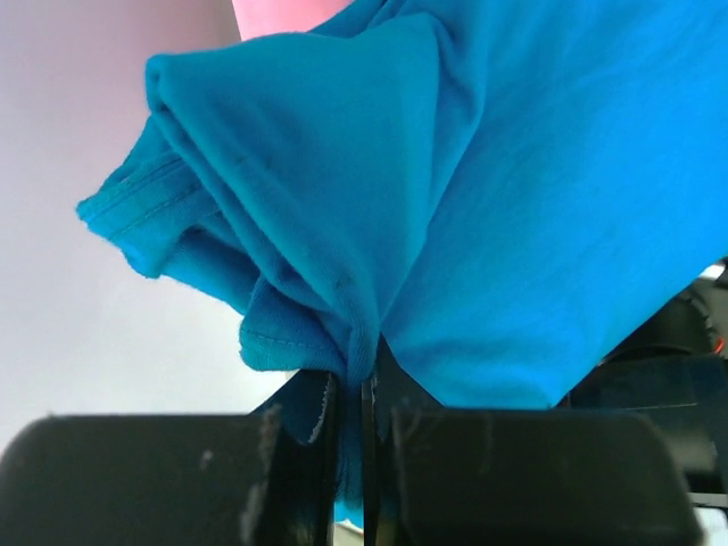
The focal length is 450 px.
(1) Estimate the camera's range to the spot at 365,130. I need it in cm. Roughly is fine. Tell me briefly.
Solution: Looking through the camera, the spot at 365,130 is about 12 centimeters away.
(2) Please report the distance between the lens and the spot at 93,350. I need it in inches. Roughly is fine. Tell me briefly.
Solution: The spot at 93,350 lies at roughly 11 inches from the camera.
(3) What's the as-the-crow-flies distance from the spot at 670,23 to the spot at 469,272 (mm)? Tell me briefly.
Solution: The distance of the spot at 670,23 from the spot at 469,272 is about 110 millimeters.
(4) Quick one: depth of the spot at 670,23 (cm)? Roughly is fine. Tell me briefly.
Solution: Seen from the camera, the spot at 670,23 lies at a depth of 15 centimeters.
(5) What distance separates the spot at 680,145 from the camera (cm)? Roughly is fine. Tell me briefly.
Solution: Relative to the camera, the spot at 680,145 sits at a depth of 17 centimeters.
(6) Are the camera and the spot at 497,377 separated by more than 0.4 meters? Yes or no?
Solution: no
